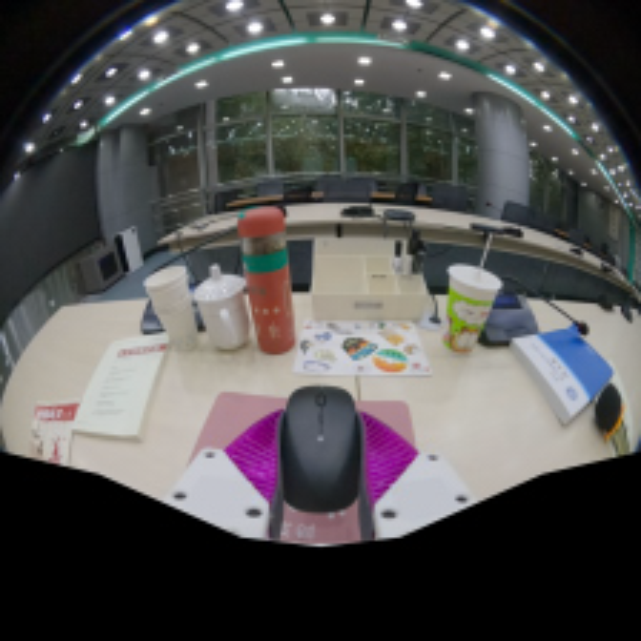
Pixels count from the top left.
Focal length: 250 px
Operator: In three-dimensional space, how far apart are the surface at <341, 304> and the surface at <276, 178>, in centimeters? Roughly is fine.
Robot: Estimated: 473cm.
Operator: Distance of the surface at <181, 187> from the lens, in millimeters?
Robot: 3943mm from the camera.
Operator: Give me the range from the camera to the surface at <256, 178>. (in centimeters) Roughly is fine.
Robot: That's 419cm.
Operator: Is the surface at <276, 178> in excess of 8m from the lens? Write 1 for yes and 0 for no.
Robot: 0
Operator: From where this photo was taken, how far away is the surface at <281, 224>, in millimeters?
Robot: 317mm.
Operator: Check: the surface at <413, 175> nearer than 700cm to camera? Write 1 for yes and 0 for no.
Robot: 1
